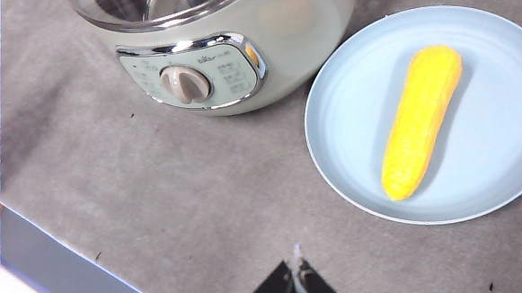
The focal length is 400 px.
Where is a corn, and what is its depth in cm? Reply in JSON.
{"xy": [434, 73], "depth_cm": 32.0}
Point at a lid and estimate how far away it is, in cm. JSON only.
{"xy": [122, 4], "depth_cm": 38.4}
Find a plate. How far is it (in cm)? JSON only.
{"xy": [499, 137], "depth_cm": 32.3}
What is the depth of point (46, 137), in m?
0.48
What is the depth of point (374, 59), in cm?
37.8
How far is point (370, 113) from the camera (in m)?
0.36
